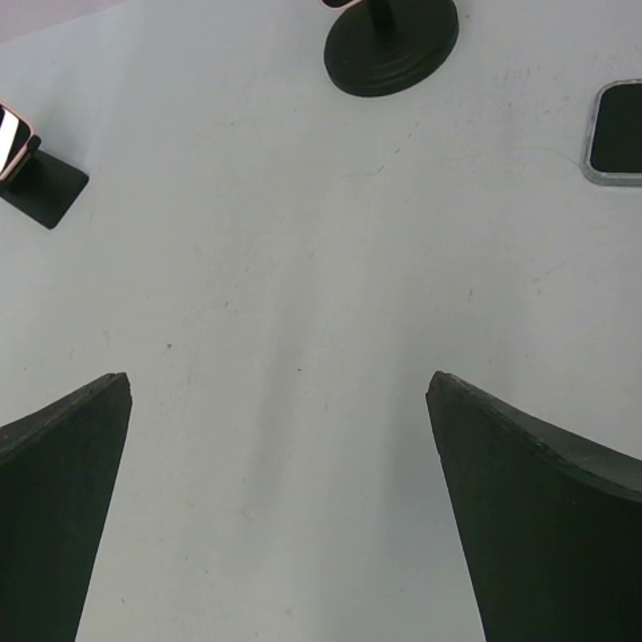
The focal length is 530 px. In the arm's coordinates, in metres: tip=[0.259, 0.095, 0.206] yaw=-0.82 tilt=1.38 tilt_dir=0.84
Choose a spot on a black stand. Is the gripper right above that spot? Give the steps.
Black stand: pixel (387, 46)
Going straight down, the gripper lands at: (413, 488)
Error right in the image ≈ 0.026 m (measured in the arm's xy plane; from this camera angle, the point appears left of the landing spot)
Error up in the image ≈ 0.338 m
Image right, in the arm's axes = (cos(yaw), sin(yaw)) = (cos(-0.82), sin(-0.82)) = (0.682, -0.731)
Image up, in the arm's axes = (-sin(yaw), cos(yaw)) = (0.731, 0.682)
Move = error right × image right + error up × image up = 0.026 × (0.682, -0.731) + 0.338 × (0.731, 0.682) = (0.265, 0.212) m
New position = tip + move = (0.259, 0.095) + (0.265, 0.212) = (0.524, 0.307) m
Length of the move = √(0.265² + 0.212²) = 0.339 m
Lined up (within 0.02 m)? 0.339 ≥ 0.02, so no
